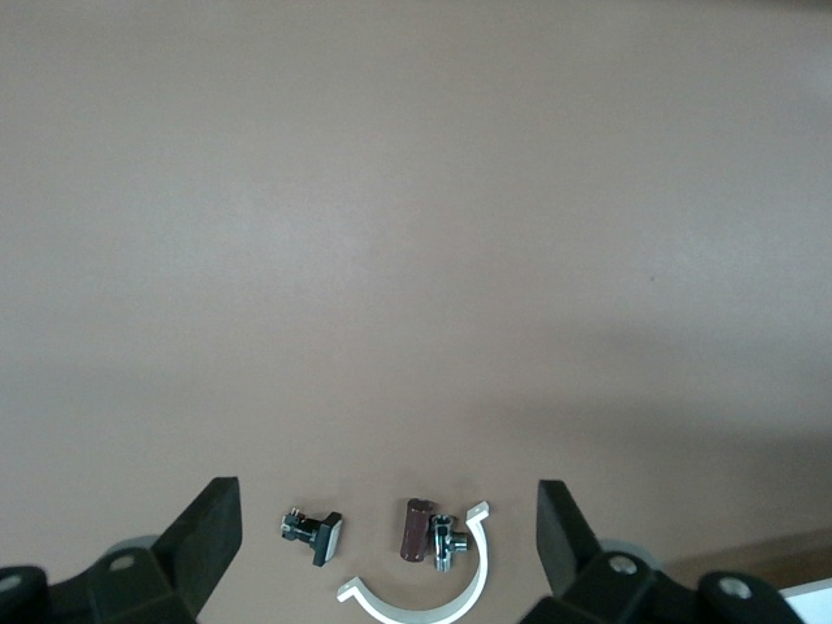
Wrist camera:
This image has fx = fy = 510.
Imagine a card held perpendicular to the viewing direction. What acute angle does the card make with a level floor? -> 5°.
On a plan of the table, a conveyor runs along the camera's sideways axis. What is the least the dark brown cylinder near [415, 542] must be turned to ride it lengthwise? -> 82°.
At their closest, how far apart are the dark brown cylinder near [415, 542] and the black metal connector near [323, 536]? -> 0.07 m.
